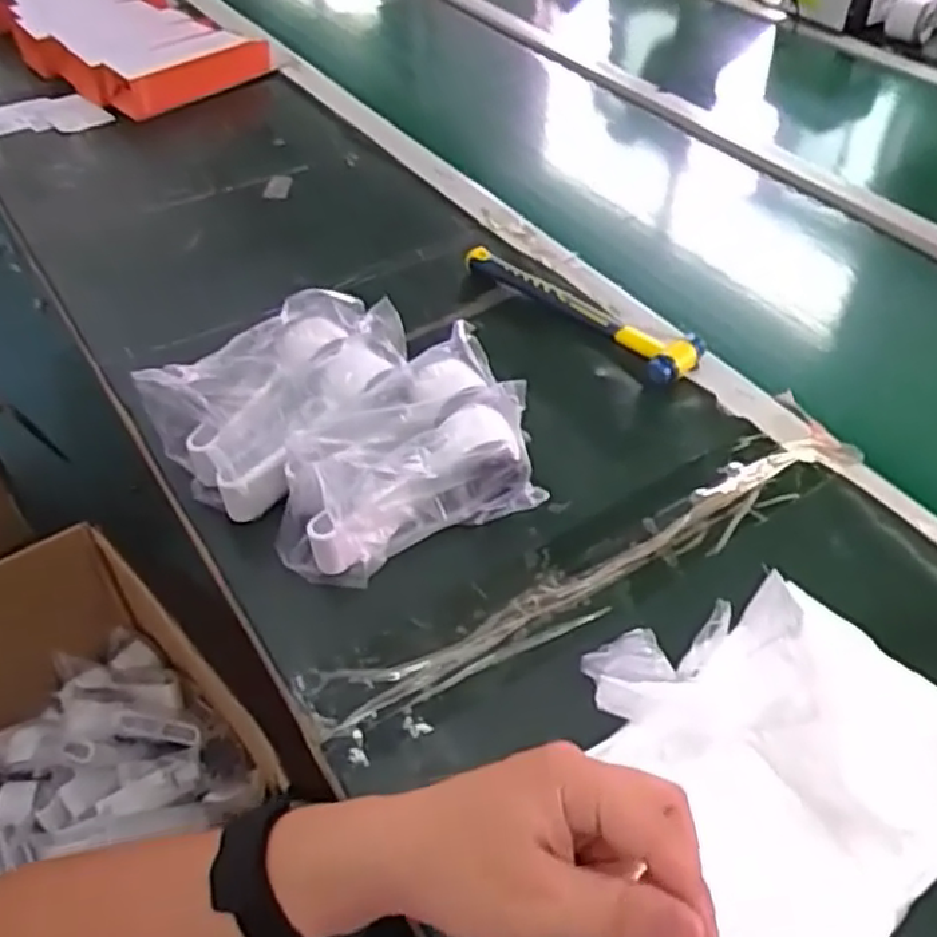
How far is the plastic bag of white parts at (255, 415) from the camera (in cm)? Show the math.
Opposite edges: (164, 452), (405, 337)
Actual size ~ 19.7 cm
Size in the image = sqrt((405 - 164)**2 + (452 - 337)**2) = 267 px
Focal length ~ 880 px
Distance from the camera = focal length * actual size / size in the image = 880 * 19.7 / 267 = 64.9 cm
